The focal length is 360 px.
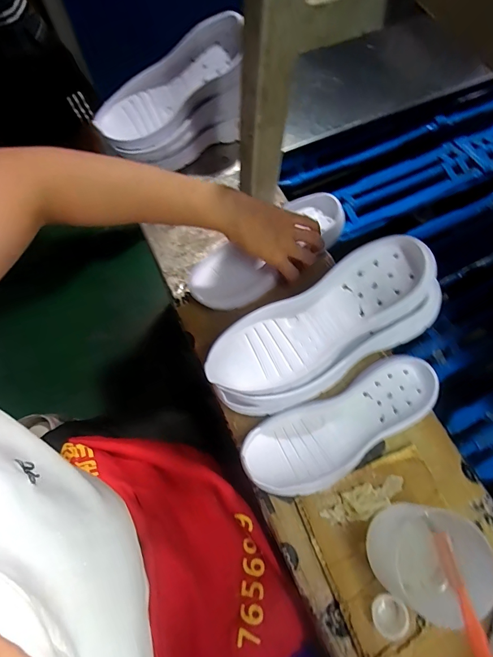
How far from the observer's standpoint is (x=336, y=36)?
1.058 ft

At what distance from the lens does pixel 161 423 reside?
0.573 meters

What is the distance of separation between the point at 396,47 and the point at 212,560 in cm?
92.6

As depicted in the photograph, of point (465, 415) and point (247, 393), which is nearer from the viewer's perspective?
point (247, 393)

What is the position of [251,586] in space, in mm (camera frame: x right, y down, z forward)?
(7, 319, 447)

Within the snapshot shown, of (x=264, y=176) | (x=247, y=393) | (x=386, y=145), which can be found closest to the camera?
(x=247, y=393)

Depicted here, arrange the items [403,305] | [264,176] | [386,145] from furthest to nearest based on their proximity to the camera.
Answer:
1. [386,145]
2. [264,176]
3. [403,305]

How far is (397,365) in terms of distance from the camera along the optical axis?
18.32 inches

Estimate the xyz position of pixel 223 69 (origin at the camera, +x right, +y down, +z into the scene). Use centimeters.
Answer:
(-3.2, -36.6, 51.0)

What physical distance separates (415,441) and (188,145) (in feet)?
1.786

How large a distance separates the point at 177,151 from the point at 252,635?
66.3cm

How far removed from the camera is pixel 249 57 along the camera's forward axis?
0.323 m

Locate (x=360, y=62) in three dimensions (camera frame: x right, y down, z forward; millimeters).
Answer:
(219, -511, 694)

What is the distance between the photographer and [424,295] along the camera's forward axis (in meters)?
0.377

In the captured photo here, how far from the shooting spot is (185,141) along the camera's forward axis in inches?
22.32

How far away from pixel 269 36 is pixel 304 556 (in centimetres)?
51.2

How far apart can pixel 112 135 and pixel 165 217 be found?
0.907ft

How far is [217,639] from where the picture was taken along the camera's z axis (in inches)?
15.96

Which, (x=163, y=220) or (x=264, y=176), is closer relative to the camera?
(x=163, y=220)

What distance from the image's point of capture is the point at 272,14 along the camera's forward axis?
286 millimetres

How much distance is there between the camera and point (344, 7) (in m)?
0.304

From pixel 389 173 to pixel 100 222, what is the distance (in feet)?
1.831
